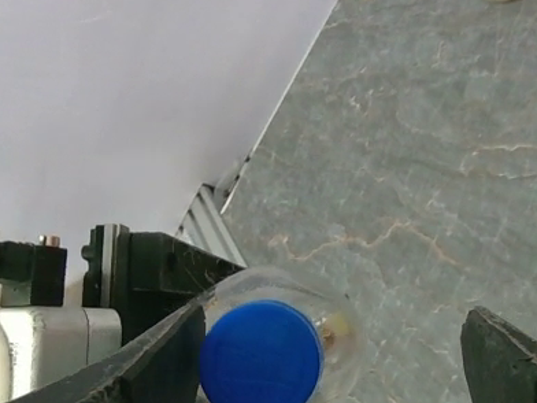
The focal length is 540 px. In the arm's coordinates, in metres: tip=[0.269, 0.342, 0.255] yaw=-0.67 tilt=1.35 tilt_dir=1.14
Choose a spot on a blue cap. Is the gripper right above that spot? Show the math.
Blue cap: at (262, 355)
Spot straight below the gripper: (332, 318)
Gap right in the image ~ 0.001 m
Gap up in the image ~ -0.013 m
Image right, in the arm's axes = (cos(yaw), sin(yaw)) = (cos(-0.67), sin(-0.67)) = (0.784, -0.621)
Image up, in the arm's axes = (-sin(yaw), cos(yaw)) = (0.621, 0.784)
Move = gap right * image right + gap up * image up = 0.001 * (0.784, -0.621) + (-0.013) * (0.621, 0.784) = (-0.007, -0.011) m
New position = tip + move = (0.269, 0.342) + (-0.007, -0.011) = (0.262, 0.331) m
Distance to move = sqrt((-0.007)**2 + (-0.011)**2) = 0.013 m
Lined up (within 0.02 m)? 0.013 < 0.02, so yes
